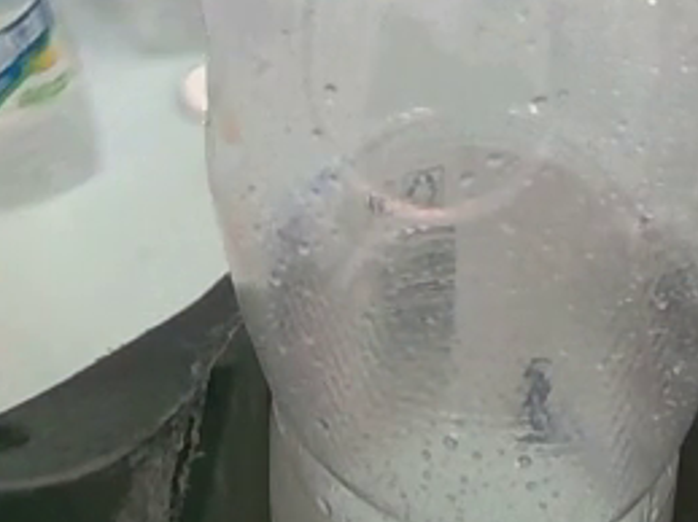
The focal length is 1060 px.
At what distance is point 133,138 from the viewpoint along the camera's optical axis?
0.60 metres

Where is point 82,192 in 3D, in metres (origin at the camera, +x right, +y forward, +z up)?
(-0.141, 0.586, 0.039)

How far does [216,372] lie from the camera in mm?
96

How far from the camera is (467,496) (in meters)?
0.07

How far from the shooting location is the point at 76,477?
0.217 ft

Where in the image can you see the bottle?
[497, 4]

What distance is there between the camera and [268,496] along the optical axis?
0.370ft

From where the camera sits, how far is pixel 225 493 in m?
0.10

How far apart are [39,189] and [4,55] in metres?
0.10

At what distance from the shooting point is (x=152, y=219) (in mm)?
573

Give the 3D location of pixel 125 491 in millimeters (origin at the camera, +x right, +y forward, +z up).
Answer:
(-14, 71, -14)

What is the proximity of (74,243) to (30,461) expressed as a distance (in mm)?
510

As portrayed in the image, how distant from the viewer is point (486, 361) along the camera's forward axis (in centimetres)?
7.0
